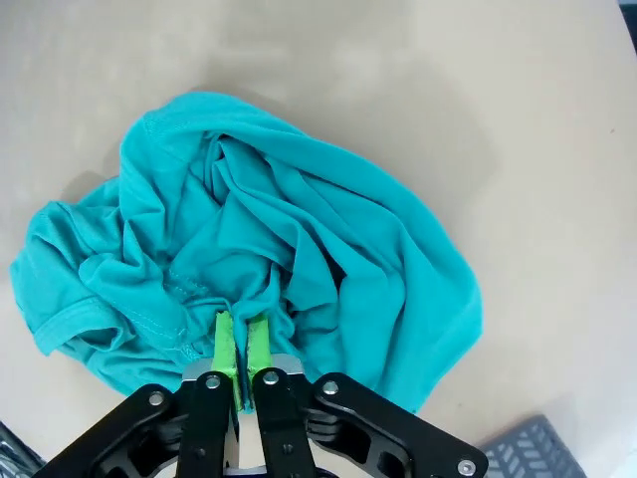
point <364, 98> depth (from camera) - 134 mm
the teal T-shirt near <299, 249> distance from lens - 132 mm
depth at point <369, 355> - 151 mm
point <94, 202> distance from lens - 141 mm
nearest pick (point <45, 227>, point <128, 353>) - point <45, 227>
